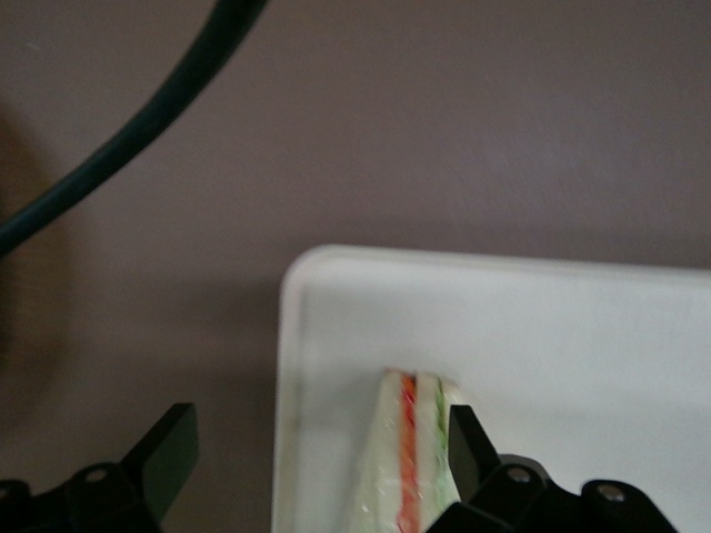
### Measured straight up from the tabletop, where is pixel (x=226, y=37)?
19 mm.

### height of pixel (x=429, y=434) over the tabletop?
23 mm.

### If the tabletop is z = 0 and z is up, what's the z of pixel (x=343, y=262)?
0 mm.

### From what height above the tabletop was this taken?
265 mm.

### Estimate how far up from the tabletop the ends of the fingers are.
112 mm.

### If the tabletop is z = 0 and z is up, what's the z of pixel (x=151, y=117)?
15 mm.

